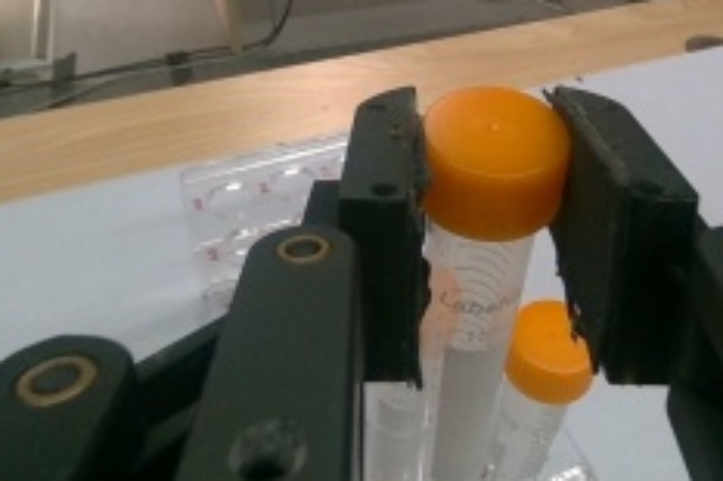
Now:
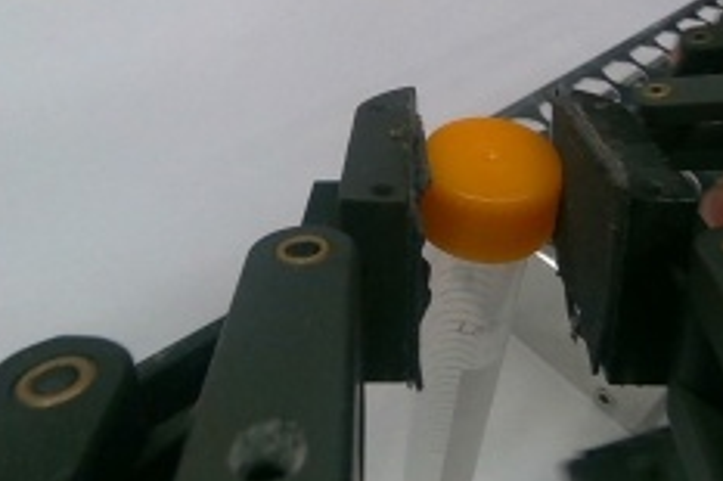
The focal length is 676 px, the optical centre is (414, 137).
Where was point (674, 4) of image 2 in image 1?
out of view
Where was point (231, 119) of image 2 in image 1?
out of view
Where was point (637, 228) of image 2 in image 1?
on the gripper
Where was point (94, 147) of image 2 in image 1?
hidden
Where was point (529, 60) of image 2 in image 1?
out of view
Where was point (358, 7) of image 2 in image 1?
out of view
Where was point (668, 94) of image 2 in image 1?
out of view
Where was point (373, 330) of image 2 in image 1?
on the gripper
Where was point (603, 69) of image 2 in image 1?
out of view
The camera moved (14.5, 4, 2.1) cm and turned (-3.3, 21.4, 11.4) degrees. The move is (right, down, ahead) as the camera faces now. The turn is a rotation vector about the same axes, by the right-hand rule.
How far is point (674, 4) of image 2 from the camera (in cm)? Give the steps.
Same point in image 1: out of view, so can't triangulate
Depth by eye ≈ 51.1 cm
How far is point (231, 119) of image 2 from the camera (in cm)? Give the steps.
Same point in image 1: out of view, so can't triangulate
Depth by eye ≈ 33.8 cm
